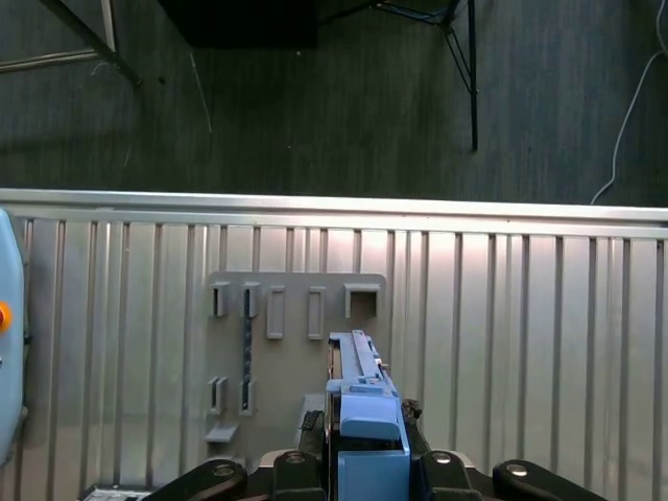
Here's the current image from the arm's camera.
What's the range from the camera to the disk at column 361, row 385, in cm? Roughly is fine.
Approximately 15 centimetres.
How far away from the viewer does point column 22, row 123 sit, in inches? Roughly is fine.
Its depth is about 53 inches.
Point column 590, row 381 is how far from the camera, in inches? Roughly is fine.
It's 19 inches away.
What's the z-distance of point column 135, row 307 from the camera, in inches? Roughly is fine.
Point column 135, row 307 sits about 19 inches away.
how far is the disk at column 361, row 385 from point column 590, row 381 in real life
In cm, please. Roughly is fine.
Close to 45 centimetres.
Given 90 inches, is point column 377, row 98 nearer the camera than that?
Yep.
